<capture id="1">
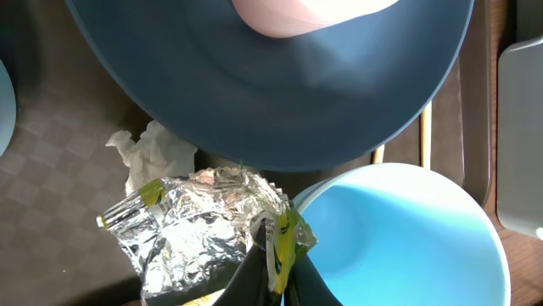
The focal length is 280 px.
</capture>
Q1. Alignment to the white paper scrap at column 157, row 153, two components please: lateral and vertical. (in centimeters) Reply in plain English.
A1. Centering the claw on the white paper scrap at column 157, row 153 means moving it 5.5 cm to the left and 1.4 cm up.

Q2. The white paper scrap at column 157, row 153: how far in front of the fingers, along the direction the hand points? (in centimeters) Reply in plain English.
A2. The approach depth from the fingertips to the white paper scrap at column 157, row 153 is about 4.8 cm.

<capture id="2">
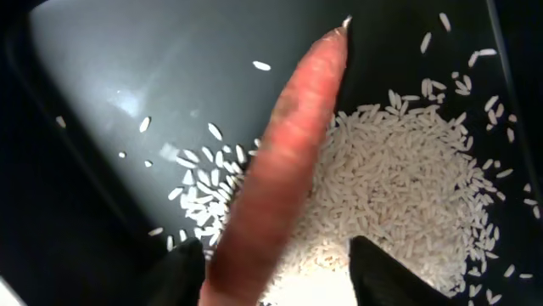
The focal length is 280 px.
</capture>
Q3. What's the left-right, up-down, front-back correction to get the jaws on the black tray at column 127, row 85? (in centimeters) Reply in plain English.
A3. Reaching the black tray at column 127, row 85 means the fingers travel 5.2 cm to the left, 5.1 cm up and 2.9 cm forward.

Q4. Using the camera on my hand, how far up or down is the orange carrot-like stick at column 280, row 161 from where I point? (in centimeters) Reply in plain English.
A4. In the gripper's frame, the orange carrot-like stick at column 280, row 161 sits relative to its pointing line, up or down, at 3.3 cm up.

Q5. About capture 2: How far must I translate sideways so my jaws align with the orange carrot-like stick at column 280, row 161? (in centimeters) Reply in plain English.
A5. The arm's lateral step to align the jaws with the orange carrot-like stick at column 280, row 161 is 0.3 cm to the right.

